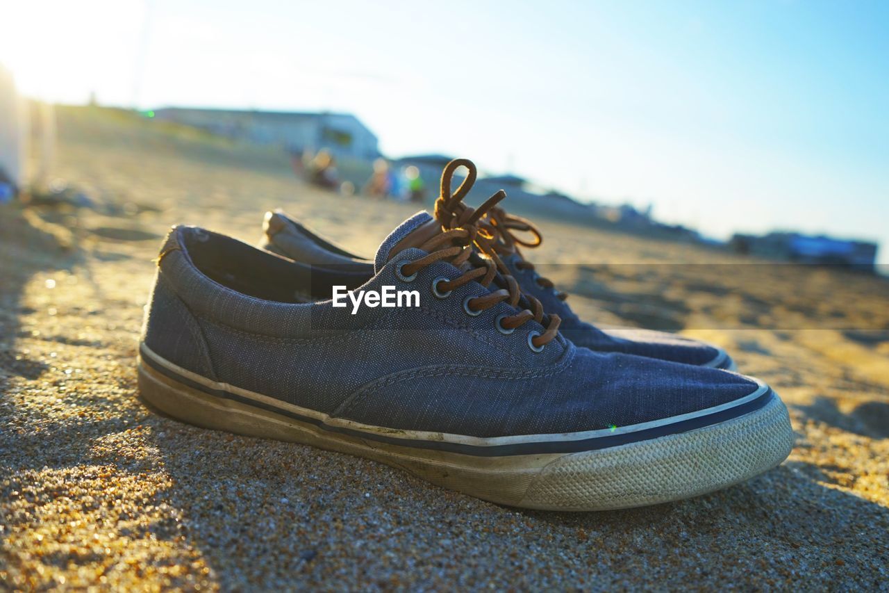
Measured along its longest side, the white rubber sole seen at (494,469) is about 260 millimeters.
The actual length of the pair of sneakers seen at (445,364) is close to 283 millimeters.
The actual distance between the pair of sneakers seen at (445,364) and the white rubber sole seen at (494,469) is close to 49 millimeters.
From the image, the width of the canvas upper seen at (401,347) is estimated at 92 millimeters.
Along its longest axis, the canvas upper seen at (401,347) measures 268 millimeters.
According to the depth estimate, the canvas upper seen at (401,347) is 367 millimeters from the camera.
